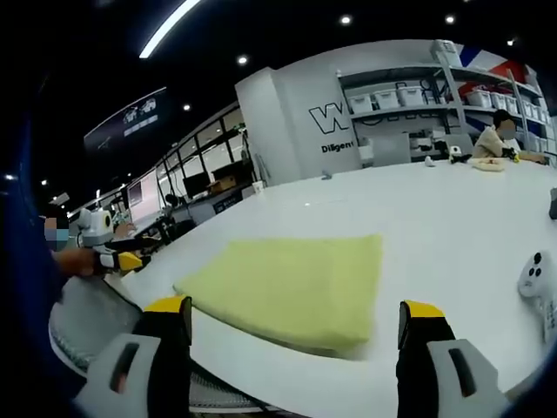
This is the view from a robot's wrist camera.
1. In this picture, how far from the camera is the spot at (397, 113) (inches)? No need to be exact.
77 inches
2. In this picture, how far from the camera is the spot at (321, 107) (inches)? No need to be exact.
96 inches
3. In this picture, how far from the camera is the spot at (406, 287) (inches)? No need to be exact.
7 inches
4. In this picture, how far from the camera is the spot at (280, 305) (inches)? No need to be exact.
9 inches
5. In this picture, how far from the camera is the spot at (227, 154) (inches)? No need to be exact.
153 inches
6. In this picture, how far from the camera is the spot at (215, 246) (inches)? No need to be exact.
21 inches
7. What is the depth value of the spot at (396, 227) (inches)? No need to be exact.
13 inches
